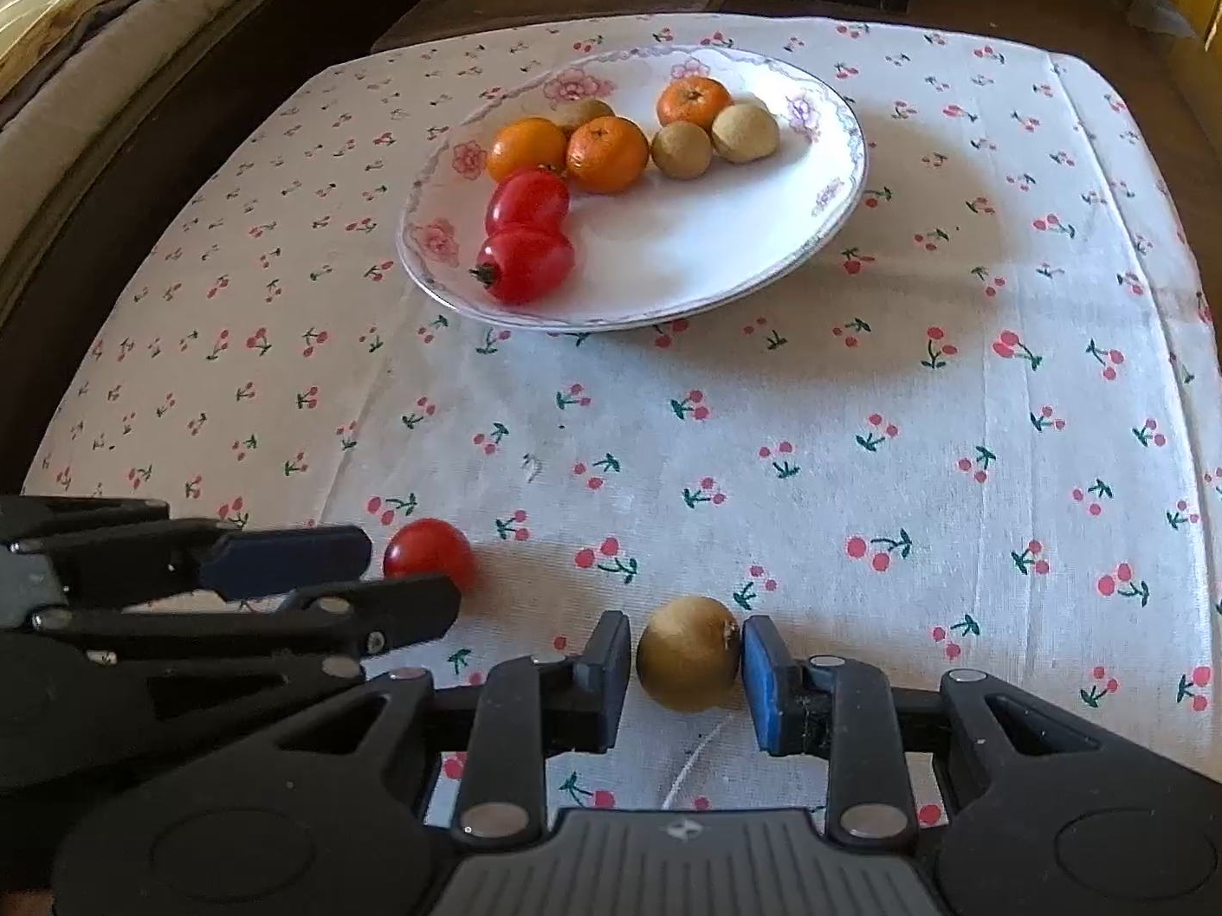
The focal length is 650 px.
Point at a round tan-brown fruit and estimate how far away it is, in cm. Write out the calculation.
Pixel: (688, 645)
Opposite edges: (680, 710), (696, 596)
Apparent size = √((696 - 680)² + (710 - 596)²) = 115 px
True size ≈ 2.6 cm
Distance from the camera = focal length × true size / apparent size = 650 × 2.6 / 115 = 14.7 cm
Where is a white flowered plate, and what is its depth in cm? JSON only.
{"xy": [660, 251], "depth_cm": 23.8}
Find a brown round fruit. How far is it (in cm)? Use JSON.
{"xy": [742, 133], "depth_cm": 23.7}
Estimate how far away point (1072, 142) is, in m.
0.252
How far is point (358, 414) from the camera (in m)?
0.231
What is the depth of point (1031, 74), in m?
0.281
